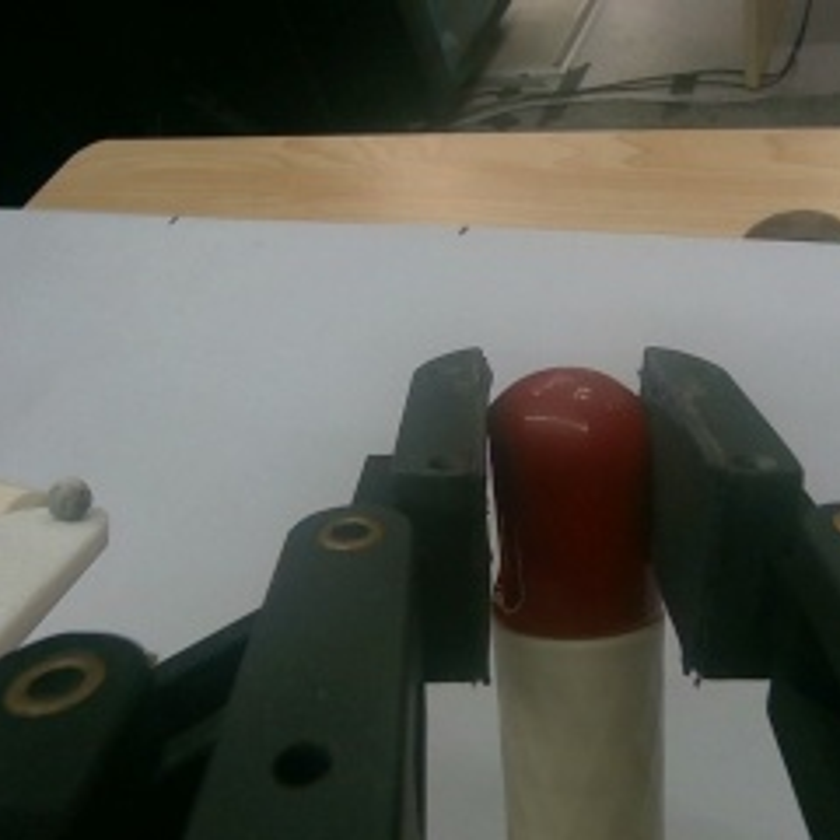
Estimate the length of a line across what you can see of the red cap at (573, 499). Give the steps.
Actual size ≈ 3.3 cm
Edge pixels: (568, 368), (580, 634)
Size in the image = √((580 - 568)² + (634 - 368)²) = 266 px
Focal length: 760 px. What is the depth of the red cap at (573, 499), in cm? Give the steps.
Distance from the camera = focal length × actual size / size in the image = 760 × 3.3 / 266 = 9.4 cm
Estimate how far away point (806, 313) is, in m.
0.289
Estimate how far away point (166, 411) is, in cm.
35.6
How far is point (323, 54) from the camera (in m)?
1.474
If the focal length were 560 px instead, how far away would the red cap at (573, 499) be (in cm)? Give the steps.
Distance from the camera = focal length × actual size / size in the image = 560 × 3.3 / 266 = 6.9 cm
